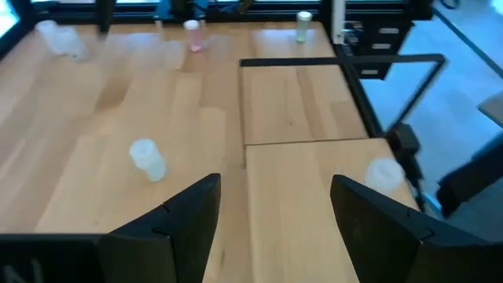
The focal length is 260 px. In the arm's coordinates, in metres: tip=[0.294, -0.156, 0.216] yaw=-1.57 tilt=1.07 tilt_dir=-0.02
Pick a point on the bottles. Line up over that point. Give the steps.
Bottles: at (147, 159)
Spot straight below the gripper: below the image
Gap right in the image ≈ -0.140 m
Gap up in the image ≈ 0.141 m
Image right, in the arm's axes = (cos(yaw), sin(yaw)) = (cos(-1.57), sin(-1.57)) = (0.001, -1.000)
Image up, in the arm's axes = (-sin(yaw), cos(yaw)) = (1.000, 0.001)
Move = gap right × image right + gap up × image up = -0.140 × (0.001, -1.000) + 0.141 × (1.000, 0.001) = (0.141, 0.140) m
Target = tip + move = (0.294, -0.156) + (0.141, 0.140) = (0.435, -0.016) m
Length of the move = √(0.141² + 0.140²) = 0.199 m
Lined up to begin with (within 0.02 m)? 0.199 ≥ 0.02, so no
